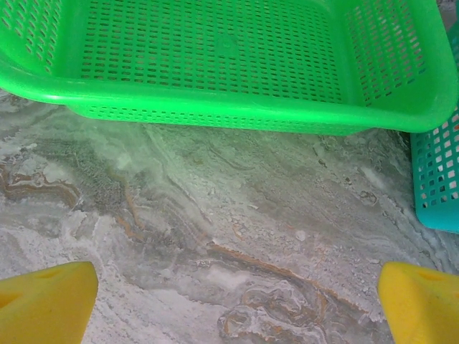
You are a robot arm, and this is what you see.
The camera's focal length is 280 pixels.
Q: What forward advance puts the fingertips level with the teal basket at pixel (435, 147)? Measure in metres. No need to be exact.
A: 0.21 m from the fingertips.
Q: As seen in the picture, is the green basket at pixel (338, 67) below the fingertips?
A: No.
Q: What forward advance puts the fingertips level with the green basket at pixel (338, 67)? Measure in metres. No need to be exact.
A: 0.29 m from the fingertips.
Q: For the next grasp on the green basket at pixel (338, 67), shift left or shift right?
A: Confirmed: right.
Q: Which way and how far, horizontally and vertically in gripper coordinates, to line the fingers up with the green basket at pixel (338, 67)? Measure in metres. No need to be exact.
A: It's 0.12 m right and 0.04 m up in the gripper's frame.
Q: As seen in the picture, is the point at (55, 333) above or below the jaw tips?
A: In the picture, the point at (55, 333) is below the jaw tips.
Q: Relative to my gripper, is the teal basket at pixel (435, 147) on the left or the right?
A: The teal basket at pixel (435, 147)? right.
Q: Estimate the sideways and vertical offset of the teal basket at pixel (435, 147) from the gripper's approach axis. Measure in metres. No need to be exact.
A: To center the teal basket at pixel (435, 147) on the tool axis, the gripper moves 0.21 m right and 0.03 m down.
